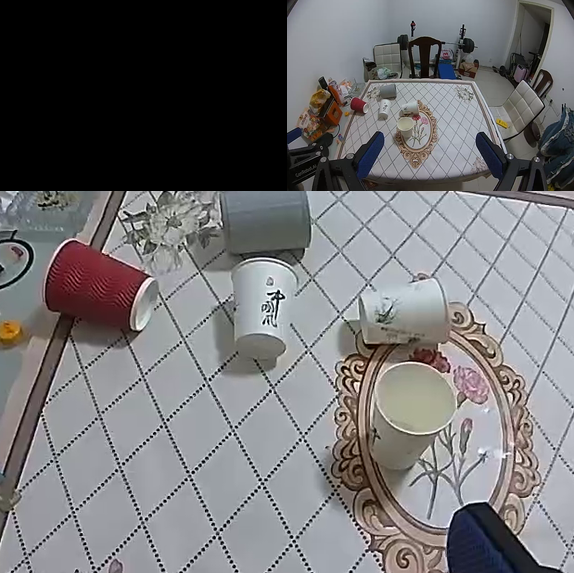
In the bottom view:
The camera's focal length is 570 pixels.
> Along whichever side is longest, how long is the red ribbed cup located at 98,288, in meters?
0.126 meters
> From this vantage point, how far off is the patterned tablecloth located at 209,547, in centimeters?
47.5 centimeters
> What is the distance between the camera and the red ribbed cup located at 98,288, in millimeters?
594 millimeters
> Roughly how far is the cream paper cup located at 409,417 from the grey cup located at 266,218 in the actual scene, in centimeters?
29.8 centimeters
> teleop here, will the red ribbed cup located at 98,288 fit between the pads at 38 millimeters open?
nope
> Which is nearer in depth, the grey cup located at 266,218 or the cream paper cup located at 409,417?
the cream paper cup
